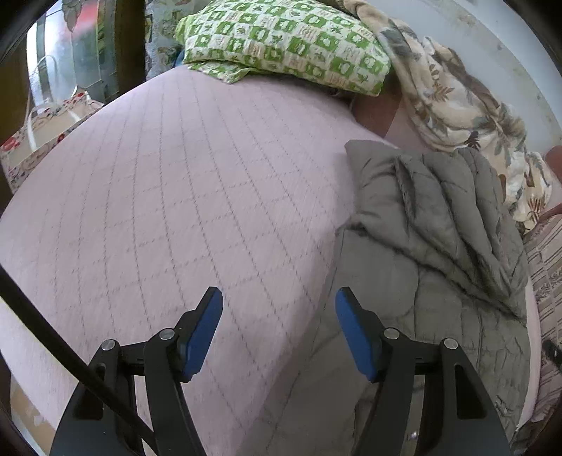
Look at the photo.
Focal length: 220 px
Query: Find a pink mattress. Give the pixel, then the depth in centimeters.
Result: x=158, y=210, 20 cm
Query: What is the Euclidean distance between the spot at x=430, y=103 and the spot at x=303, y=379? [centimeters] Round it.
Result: 57
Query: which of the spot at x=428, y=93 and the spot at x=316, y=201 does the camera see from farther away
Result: spot at x=428, y=93
